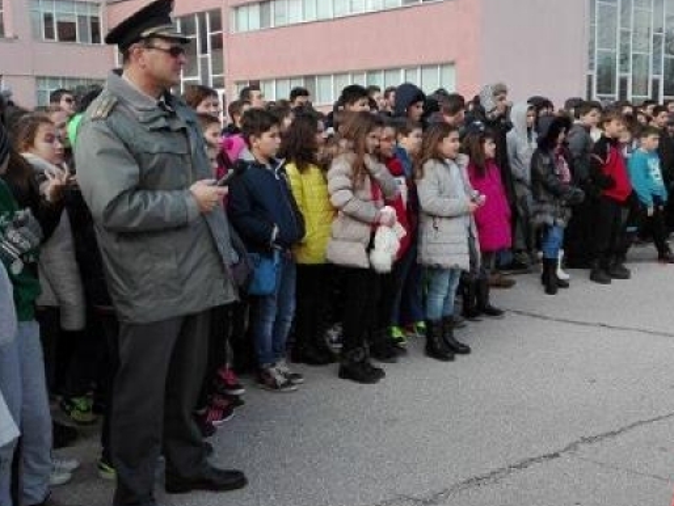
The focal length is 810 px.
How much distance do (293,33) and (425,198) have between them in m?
28.7

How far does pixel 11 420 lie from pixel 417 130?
454 cm

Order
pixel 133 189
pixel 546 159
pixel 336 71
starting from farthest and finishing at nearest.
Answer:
1. pixel 336 71
2. pixel 546 159
3. pixel 133 189

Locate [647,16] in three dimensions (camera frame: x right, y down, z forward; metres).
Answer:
(11.89, -9.10, 31.87)

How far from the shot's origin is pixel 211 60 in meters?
38.3

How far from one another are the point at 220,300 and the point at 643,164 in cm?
758

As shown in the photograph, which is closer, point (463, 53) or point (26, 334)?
point (26, 334)

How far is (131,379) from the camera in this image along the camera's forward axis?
3404 millimetres

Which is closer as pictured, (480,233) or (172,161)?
(172,161)

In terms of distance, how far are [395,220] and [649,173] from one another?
5.28 m

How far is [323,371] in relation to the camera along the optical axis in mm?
5850

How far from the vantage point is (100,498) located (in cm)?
383

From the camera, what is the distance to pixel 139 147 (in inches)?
130

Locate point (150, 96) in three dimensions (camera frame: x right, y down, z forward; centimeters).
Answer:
(-80, -67, 342)

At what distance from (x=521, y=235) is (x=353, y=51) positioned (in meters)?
23.0

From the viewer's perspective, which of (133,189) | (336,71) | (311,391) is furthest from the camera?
(336,71)

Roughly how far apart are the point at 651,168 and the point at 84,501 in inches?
317

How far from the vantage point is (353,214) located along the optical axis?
559 centimetres

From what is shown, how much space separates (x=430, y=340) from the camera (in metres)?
6.27

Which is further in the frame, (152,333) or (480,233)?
(480,233)

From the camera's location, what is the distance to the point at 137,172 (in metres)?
3.24

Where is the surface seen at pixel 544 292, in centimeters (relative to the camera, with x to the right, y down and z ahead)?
(215, 41, 853)

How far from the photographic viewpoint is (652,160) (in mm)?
9873
